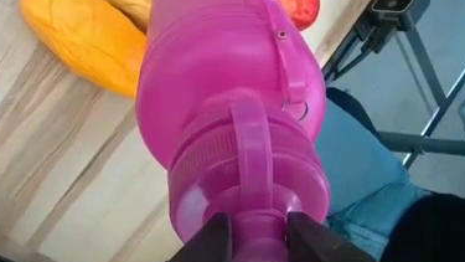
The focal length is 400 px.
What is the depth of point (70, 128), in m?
0.32
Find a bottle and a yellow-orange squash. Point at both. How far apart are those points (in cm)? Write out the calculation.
Bottle: pixel (232, 107), depth ≈ 11.2 cm
Yellow-orange squash: pixel (79, 30), depth ≈ 25.2 cm
Difference across the image ≈ 11.5 cm
Depth difference = 25.2 − 11.2 = 14.0 cm
Total distance = √(difference across the image² + depth difference²) = √(11.5² + 14.0²) = 18.1 cm
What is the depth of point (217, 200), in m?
0.11
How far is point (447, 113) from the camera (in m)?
2.16
